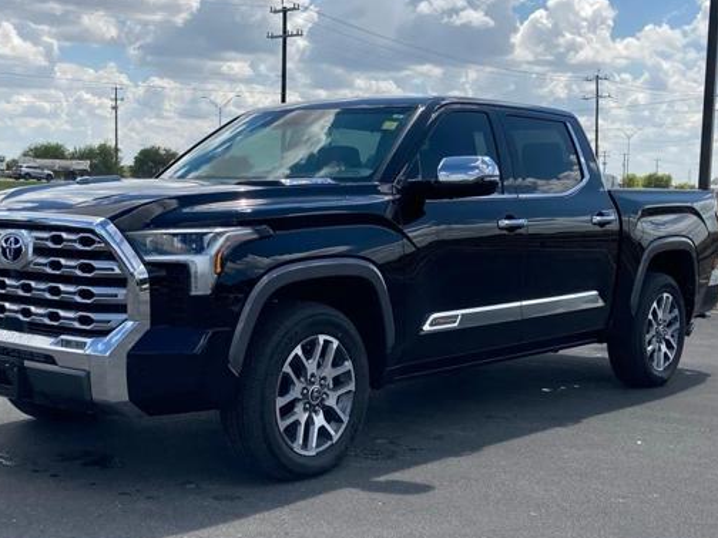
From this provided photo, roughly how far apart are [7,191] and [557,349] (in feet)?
12.1

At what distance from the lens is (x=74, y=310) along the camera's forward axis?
4.60 meters

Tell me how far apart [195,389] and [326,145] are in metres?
1.92

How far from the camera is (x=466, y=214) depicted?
19.4ft

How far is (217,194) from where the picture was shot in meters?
4.81

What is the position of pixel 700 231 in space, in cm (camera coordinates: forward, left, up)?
(813, -269, 30)

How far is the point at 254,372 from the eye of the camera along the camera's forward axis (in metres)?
4.80

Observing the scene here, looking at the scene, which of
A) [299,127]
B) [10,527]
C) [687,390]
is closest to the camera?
[10,527]

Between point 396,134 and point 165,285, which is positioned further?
point 396,134

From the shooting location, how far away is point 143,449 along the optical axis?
5706mm

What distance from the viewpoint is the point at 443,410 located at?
22.6 feet

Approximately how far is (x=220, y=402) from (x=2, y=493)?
1176 millimetres

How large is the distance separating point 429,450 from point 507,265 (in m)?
1.24

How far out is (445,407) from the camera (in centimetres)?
699

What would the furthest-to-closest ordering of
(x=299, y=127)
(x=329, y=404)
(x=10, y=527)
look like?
1. (x=299, y=127)
2. (x=329, y=404)
3. (x=10, y=527)

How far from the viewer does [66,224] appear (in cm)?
457

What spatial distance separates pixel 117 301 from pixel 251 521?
1.15 m

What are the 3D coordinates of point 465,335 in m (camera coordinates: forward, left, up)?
(5.98, -0.62, -0.39)

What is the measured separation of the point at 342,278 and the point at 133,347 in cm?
124

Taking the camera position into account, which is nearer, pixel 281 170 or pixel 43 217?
pixel 43 217

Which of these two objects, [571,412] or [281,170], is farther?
[571,412]

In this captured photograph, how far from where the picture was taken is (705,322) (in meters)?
12.1

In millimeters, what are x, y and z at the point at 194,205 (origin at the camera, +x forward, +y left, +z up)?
(4681, 760, 293)
